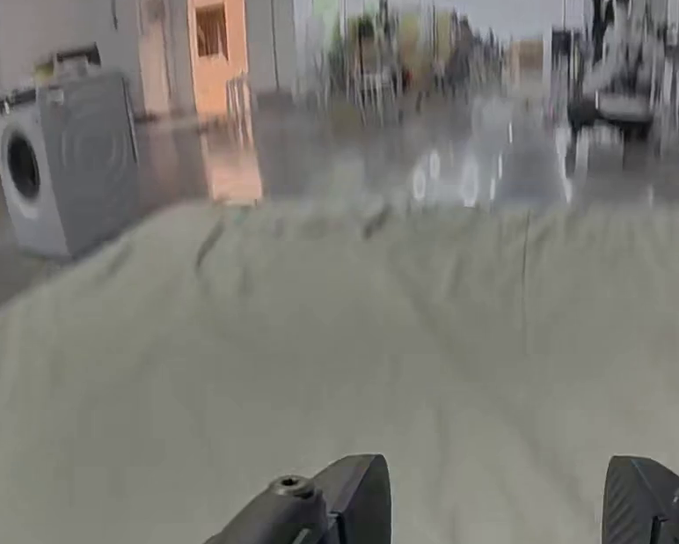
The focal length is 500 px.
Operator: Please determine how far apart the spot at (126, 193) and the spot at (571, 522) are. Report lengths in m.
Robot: 2.69 meters.
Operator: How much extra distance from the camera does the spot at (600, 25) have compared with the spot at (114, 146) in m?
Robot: 1.02 meters.
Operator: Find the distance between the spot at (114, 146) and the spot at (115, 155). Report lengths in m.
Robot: 0.05 meters.
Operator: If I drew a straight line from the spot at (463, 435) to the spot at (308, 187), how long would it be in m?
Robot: 3.09 meters.
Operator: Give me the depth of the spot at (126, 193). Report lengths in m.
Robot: 2.59 meters.
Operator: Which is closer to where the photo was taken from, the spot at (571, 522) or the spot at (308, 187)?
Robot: The spot at (571, 522).
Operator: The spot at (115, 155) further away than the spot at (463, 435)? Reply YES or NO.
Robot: YES.
